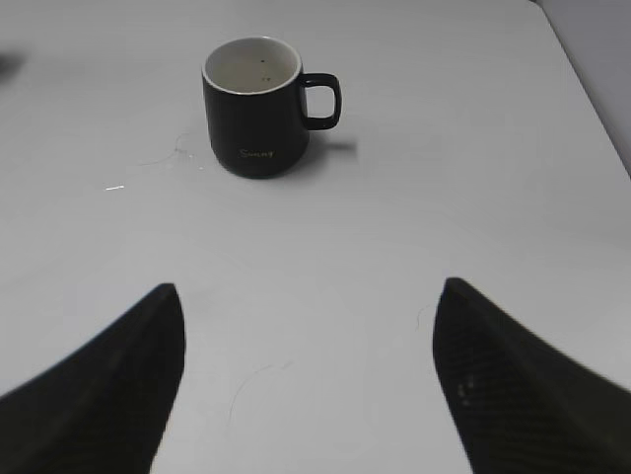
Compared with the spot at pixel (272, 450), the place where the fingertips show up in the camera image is higher.
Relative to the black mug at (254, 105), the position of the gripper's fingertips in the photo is lower.
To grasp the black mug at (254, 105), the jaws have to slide left.
